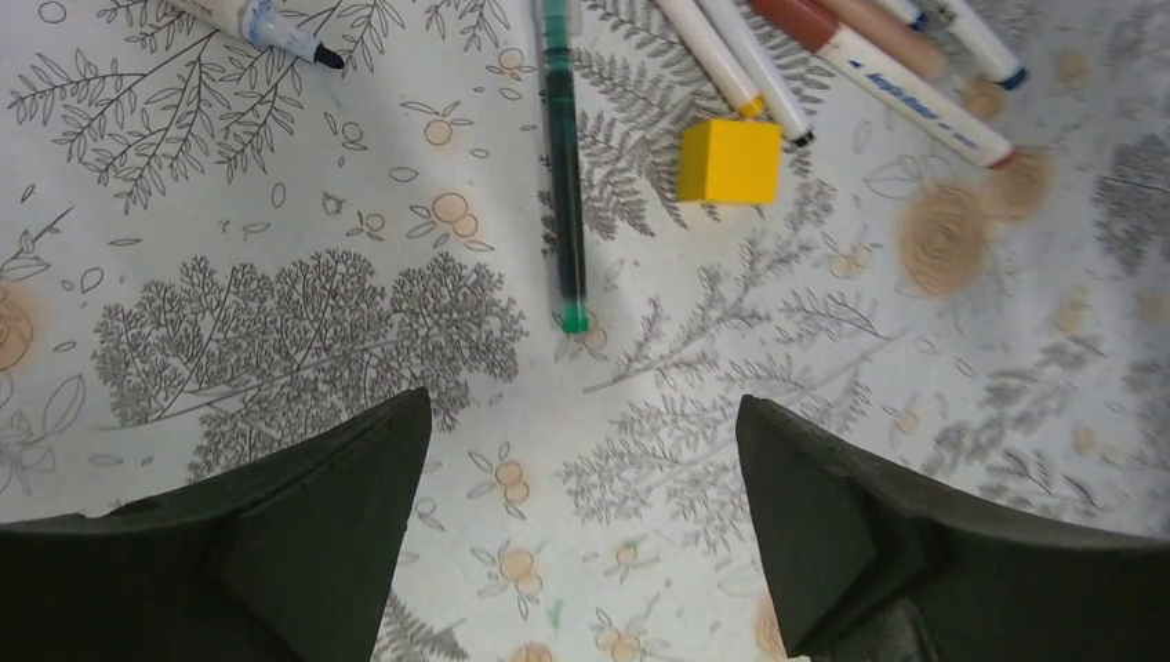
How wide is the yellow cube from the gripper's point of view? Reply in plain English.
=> To grasp the yellow cube, the gripper must open about 1.3 inches.
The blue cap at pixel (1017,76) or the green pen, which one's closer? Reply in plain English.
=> In this photo, of the green pen and the blue cap at pixel (1017,76), the one closer to the camera is the green pen.
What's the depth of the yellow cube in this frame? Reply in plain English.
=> The camera depth at the yellow cube is 7.4 inches.
